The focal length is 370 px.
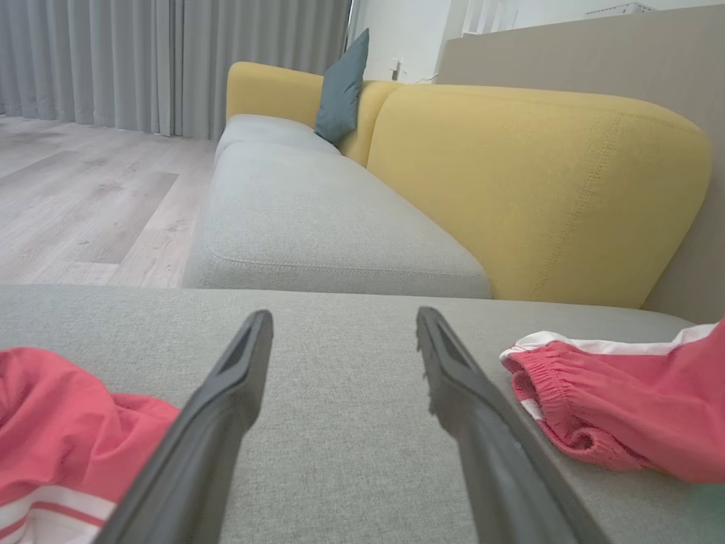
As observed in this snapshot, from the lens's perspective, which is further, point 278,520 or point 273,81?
point 273,81

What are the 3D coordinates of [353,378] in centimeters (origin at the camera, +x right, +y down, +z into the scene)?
(-0.7, 8.7, 30.0)

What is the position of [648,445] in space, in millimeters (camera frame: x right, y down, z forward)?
(187, 113, 239)

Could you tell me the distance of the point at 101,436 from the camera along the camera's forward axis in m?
0.168

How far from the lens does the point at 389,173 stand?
1.351 meters

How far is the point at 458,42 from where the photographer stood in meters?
1.607

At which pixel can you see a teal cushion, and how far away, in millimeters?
(342,86), 1753 millimeters

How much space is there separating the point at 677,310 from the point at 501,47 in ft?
3.452

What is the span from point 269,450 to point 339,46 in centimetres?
369.1

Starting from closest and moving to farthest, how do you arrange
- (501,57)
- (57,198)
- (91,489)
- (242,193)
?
(91,489) → (242,193) → (501,57) → (57,198)

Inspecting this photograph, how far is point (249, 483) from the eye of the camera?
7.99 inches

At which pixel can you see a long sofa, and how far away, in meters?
[312, 219], 0.694 meters

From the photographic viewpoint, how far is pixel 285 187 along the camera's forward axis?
853mm

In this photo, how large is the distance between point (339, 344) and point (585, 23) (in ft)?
3.775

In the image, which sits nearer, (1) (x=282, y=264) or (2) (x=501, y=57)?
(1) (x=282, y=264)

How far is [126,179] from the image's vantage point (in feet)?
6.092

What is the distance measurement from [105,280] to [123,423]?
101.2 centimetres

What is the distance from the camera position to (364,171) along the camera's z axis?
1.358 metres

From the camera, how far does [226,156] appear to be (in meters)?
1.202
